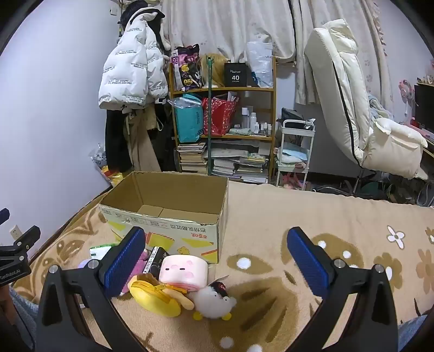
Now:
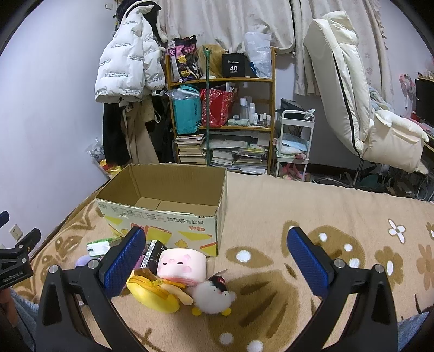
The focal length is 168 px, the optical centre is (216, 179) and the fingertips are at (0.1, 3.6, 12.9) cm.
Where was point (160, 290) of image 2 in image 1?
[162, 295]
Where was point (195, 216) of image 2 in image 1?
[197, 224]
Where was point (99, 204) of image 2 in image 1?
[103, 209]
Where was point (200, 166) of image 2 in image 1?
[201, 174]
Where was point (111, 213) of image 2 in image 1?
[114, 219]
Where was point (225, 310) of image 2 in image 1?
[225, 315]
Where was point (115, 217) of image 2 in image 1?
[118, 223]
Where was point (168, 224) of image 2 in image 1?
[171, 231]
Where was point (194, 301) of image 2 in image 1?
[195, 305]
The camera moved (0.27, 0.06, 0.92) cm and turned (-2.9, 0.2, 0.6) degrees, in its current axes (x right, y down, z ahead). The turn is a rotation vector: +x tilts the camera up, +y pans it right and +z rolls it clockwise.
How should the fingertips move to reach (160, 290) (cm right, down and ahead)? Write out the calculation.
In image 1: (162, 295)
Lens distortion: too large to triangulate
Estimated depth: about 17.7 cm
Right of the camera: about -7.5 cm
Down from the camera: about 14.8 cm
From the fingertips = (right, down, depth) - fingertips = (-7.5, 14.8, 17.7) - (0.1, 3.6, 12.9) = (-7.6, 11.2, 4.8) cm
Is that point where the fingertips would close? no
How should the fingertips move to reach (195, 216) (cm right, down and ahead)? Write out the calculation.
In image 1: (197, 224)
Lens distortion: small
With the camera's turn undone = (197, 224) rotated by (2.9, -0.2, -0.6) degrees = (197, 215)
Shift in x = 197 - 195 = 2 px, too small to triangulate
Estimated depth: about 23.3 cm
Right of the camera = (x - centre x) * depth / focal length = (195 - 216) * 23.3 / 168 = -2.9 cm
Down from the camera = (y - centre y) * depth / focal length = (216 - 179) * 23.3 / 168 = 5.1 cm
From the fingertips = (right, down, depth) - fingertips = (-2.9, 5.1, 23.3) - (0.1, 3.6, 12.9) = (-3.0, 1.5, 10.4) cm
Is that point where the fingertips would close? no
